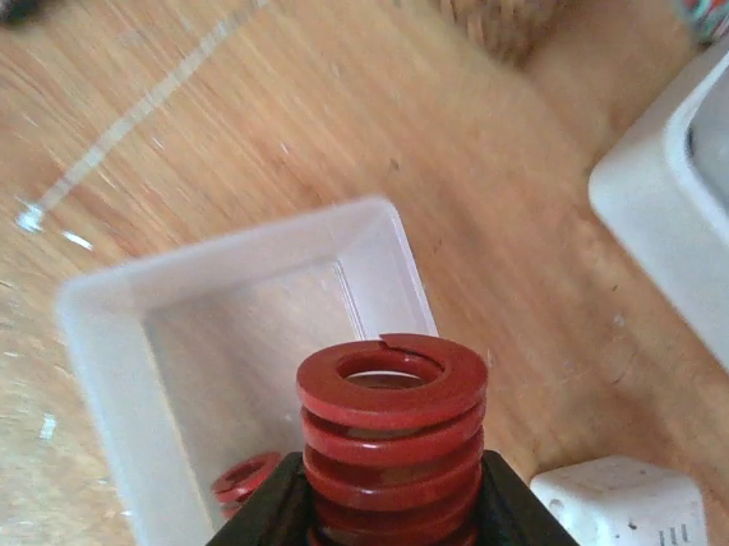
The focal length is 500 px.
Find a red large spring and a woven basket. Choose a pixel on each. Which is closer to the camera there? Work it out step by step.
Red large spring: at (393, 440), depth ≈ 6.7 cm
Woven basket: at (507, 26), depth ≈ 23.1 cm
Depths: 6.7 < 23.1
Closer: red large spring
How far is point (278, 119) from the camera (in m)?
0.235
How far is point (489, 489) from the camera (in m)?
0.076
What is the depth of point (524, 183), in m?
0.272
